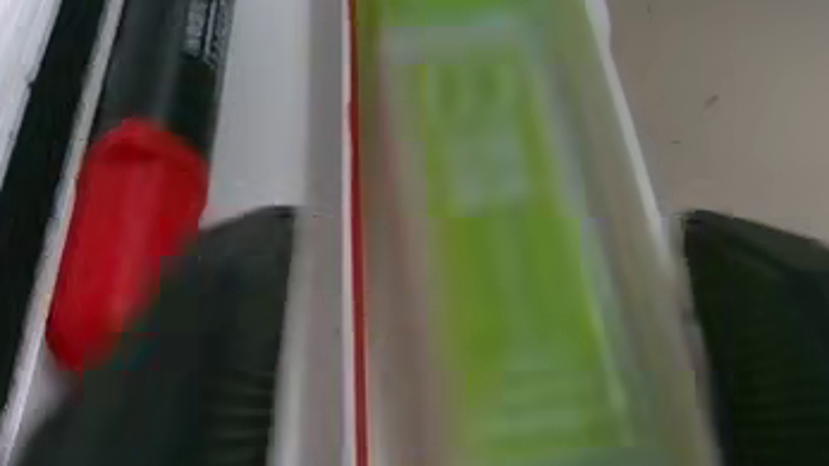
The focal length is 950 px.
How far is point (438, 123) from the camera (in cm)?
13.6
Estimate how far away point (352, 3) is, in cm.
16.2
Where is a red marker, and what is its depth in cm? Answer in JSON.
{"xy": [144, 180], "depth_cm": 12.9}
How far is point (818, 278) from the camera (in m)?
0.083
